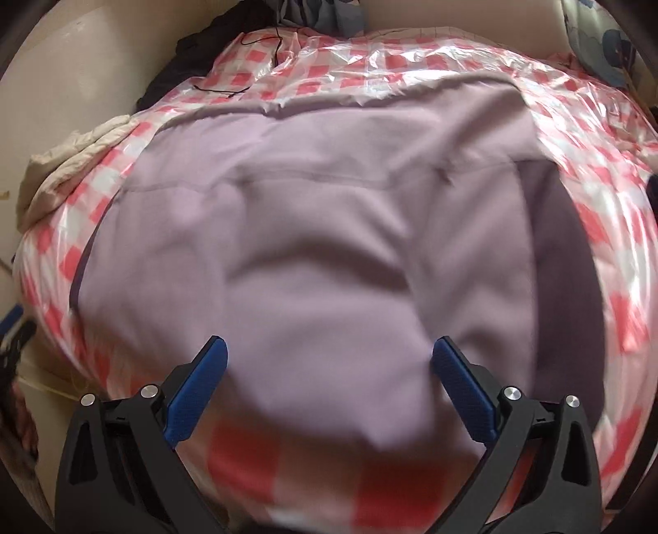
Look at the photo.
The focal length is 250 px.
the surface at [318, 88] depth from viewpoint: 0.412 metres
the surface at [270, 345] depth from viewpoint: 0.117 metres
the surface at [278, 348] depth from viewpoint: 0.116 metres
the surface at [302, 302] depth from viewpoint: 0.123 metres
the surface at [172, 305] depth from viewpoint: 0.133 metres
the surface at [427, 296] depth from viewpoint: 0.116 metres
